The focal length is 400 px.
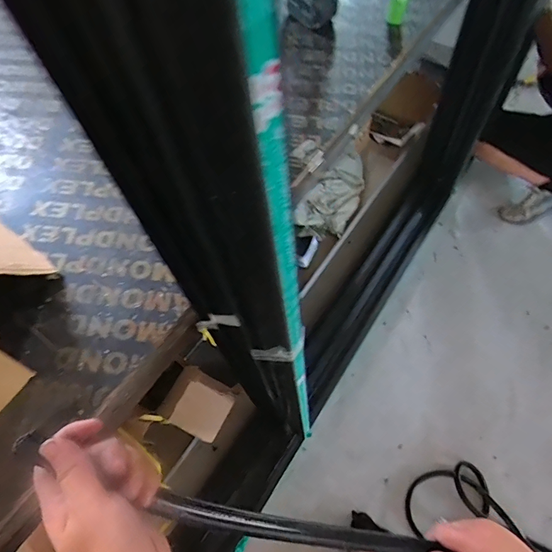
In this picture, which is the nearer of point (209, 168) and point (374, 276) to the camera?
point (209, 168)

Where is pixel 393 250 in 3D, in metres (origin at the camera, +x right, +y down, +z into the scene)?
(0.493, -0.105, 1.670)

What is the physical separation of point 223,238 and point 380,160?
1376 mm

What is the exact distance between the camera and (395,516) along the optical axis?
3.967 feet

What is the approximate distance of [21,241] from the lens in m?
0.677

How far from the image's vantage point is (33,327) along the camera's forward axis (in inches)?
24.57

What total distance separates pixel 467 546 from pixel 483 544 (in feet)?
0.052

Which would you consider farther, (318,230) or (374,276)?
(374,276)

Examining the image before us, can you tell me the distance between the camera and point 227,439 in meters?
1.316

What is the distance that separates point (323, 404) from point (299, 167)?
0.959 meters

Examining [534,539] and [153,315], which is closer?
[153,315]

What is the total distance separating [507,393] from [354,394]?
20.29 inches

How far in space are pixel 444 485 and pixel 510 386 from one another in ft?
1.351

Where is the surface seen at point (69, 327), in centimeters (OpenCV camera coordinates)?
(-32.4, 8.1, 62.5)

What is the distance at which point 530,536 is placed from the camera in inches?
46.46

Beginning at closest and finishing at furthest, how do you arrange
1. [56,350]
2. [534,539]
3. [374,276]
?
1. [56,350]
2. [534,539]
3. [374,276]

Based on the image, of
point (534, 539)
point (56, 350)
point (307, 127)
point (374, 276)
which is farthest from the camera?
point (374, 276)

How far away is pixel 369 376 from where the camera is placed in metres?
1.436

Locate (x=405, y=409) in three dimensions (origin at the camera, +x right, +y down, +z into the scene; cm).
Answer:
(44.2, 45.7, 136.3)

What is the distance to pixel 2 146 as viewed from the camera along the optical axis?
0.810 metres

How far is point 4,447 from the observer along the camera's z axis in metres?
0.540

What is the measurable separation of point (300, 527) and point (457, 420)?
44.15 inches

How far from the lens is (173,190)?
38.7 cm
